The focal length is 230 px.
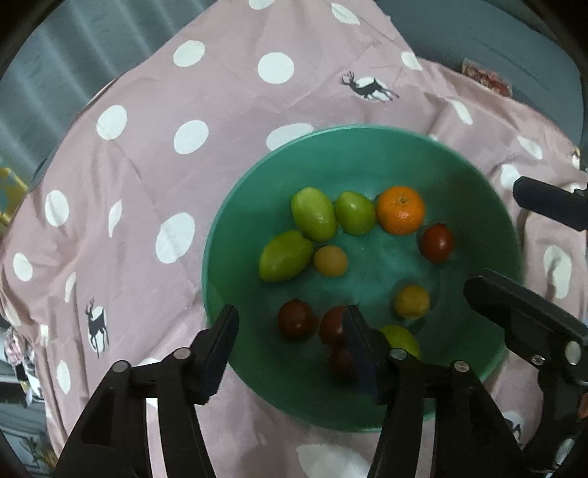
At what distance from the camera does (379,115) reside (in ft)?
0.915

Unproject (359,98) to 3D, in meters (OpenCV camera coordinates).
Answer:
(0.116, -0.261, 0.310)

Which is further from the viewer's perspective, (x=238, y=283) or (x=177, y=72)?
(x=177, y=72)

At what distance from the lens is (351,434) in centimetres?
11.4

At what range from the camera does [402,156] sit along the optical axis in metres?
0.161

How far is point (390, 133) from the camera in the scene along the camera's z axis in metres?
0.152

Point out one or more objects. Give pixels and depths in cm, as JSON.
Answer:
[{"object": "green bowl", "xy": [477, 206], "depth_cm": 12.3}]

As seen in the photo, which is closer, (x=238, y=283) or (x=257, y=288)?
(x=238, y=283)

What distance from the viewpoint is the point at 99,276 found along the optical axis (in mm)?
273

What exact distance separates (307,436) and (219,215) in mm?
163

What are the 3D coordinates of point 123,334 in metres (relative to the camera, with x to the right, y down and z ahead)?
(-0.214, 0.105, 0.214)

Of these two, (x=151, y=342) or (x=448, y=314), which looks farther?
(x=151, y=342)

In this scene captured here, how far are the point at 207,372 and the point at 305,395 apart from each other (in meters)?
0.066

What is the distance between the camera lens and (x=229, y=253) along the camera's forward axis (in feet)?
0.511

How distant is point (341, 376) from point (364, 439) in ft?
0.189

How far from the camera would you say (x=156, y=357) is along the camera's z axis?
0.164 m

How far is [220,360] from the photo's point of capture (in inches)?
3.18

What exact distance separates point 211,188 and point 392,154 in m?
0.220
